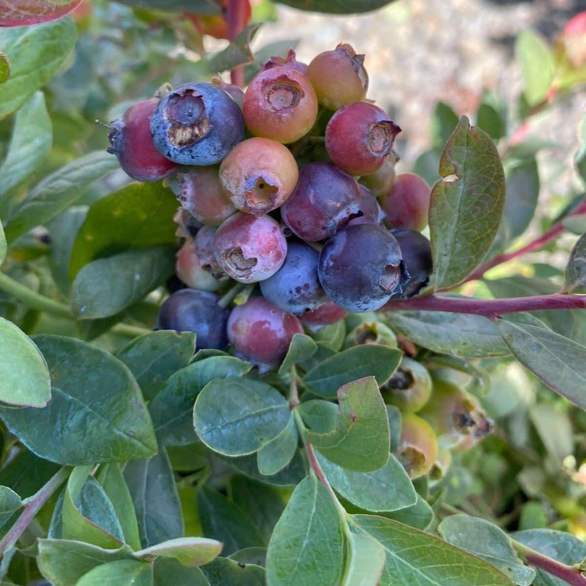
Operator: Estimate depth: the green leaf at (465, 204). (Unit: centimeters)
Robot: Its depth is about 16.0 centimetres.
Operator: Estimate depth: the unripe green blueberry at (258, 175). (Unit: centimeters)
Robot: Its depth is about 14.3 centimetres.
Operator: Estimate depth: the ripe blue blueberry at (196, 124). (Unit: centimeters)
Robot: Its depth is about 14.5 centimetres.
Operator: Estimate depth: the blueberry cluster at (281, 201). (Unit: centimeters)
Robot: Its depth is about 14.7 centimetres.
Operator: Estimate depth: the point at (228, 432). (Unit: centimeters)
Robot: Its depth is about 15.5 centimetres.
